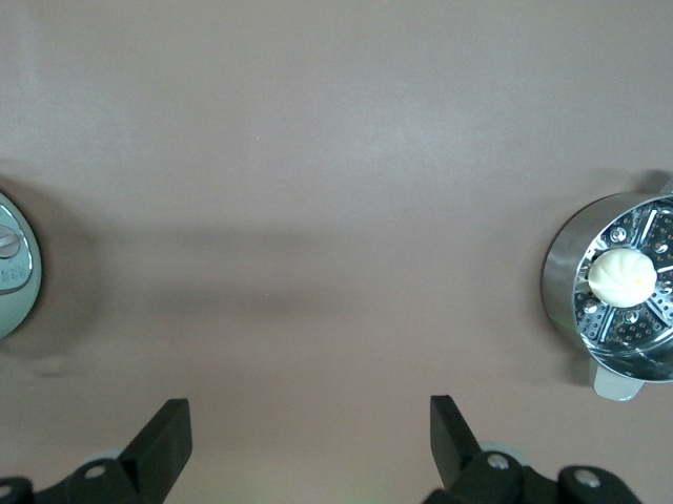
Query: How far away from the viewer does pixel x=656, y=255 sit?
Result: Roughly 54.4 cm.
Query: How far off is pixel x=293, y=256 from whoever took this picture?
Result: Roughly 55.9 cm.
Query: Judge whether pixel x=312, y=58 lies more than 98 cm away from the camera.
Result: No.
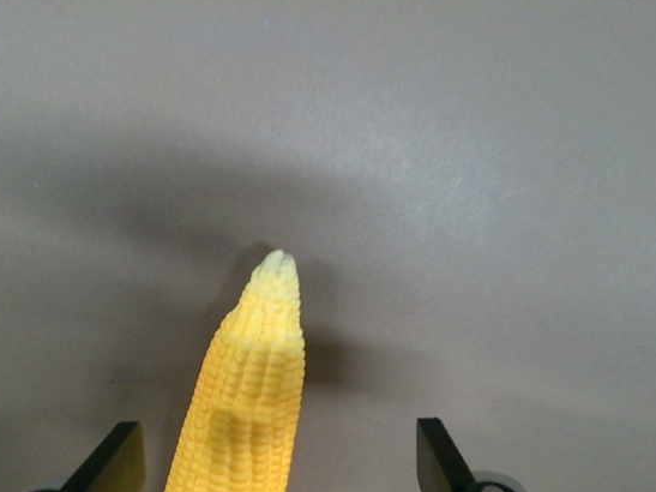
Query: How far away from the viewer does pixel x=102, y=221 sit?
Result: Roughly 19.2 cm.
Query: How far off is pixel x=102, y=214 from whoever took this picture?
Result: Roughly 19.2 cm.
Query: Judge whether pixel x=308, y=10 lies more than 33 cm away from the camera.
Result: No.
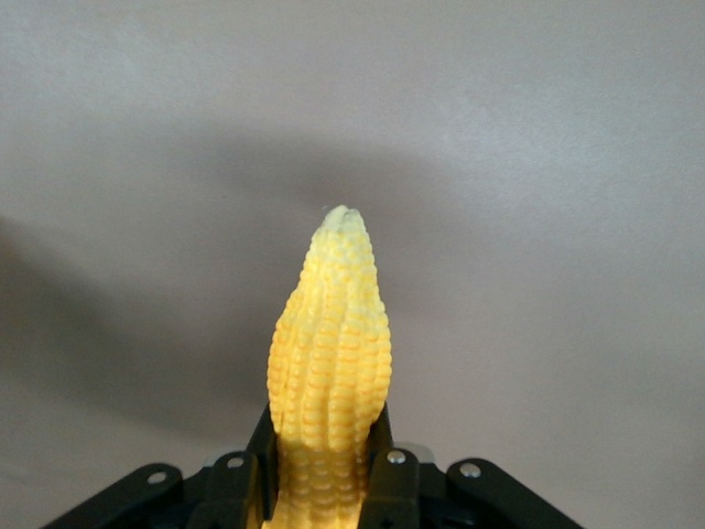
Query: How far away from the viewer does pixel x=90, y=289 sit?
Result: Roughly 36.8 cm.
Query: How far off is pixel x=535, y=268 from whoever took this picture?
Result: Roughly 30.3 cm.
Query: Judge whether pixel x=39, y=153 lies more than 20 cm away from the camera.
Result: Yes.
